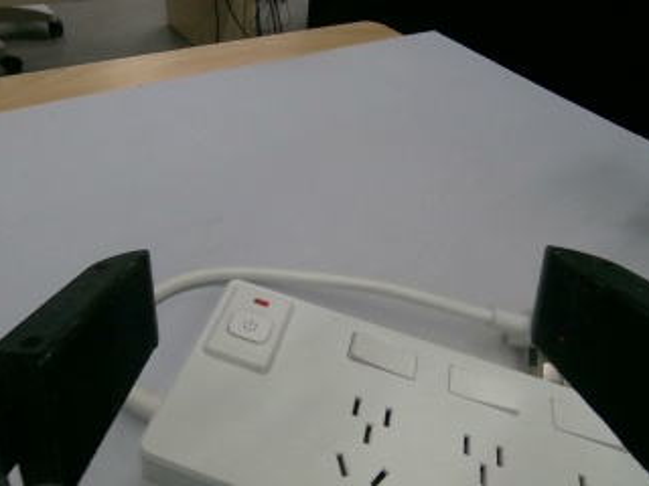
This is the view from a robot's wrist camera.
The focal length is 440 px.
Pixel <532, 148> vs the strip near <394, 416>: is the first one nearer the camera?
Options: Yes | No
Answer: No
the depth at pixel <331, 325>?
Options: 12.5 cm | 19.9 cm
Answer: 19.9 cm
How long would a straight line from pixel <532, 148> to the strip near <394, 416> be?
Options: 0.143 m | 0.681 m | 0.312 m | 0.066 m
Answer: 0.312 m
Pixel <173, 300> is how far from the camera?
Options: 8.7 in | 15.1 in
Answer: 8.7 in
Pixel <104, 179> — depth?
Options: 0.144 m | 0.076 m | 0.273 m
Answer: 0.273 m
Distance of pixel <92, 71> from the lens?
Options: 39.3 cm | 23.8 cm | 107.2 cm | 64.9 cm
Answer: 39.3 cm
